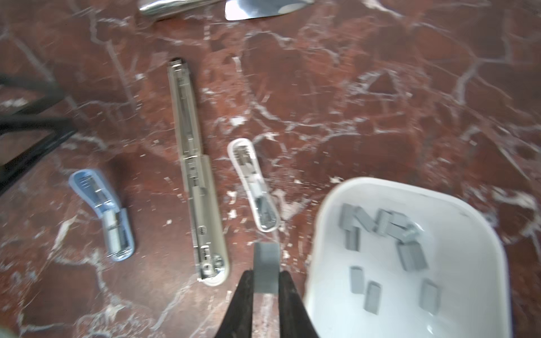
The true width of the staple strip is 13 mm.
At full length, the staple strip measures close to 25 mm.
